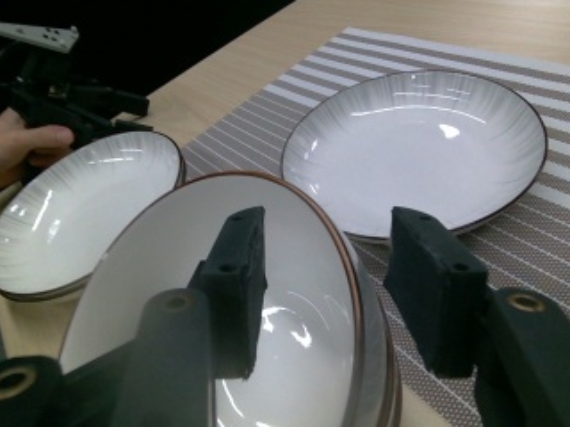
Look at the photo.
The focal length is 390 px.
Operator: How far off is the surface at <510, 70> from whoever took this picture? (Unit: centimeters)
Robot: 34.2
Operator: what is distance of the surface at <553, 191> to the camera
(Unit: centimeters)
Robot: 24.8
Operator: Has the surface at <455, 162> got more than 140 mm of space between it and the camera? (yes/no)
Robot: yes
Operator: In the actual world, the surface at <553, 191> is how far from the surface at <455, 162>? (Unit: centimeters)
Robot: 6.6
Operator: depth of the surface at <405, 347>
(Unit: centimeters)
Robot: 21.2
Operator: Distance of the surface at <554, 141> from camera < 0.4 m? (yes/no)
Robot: yes
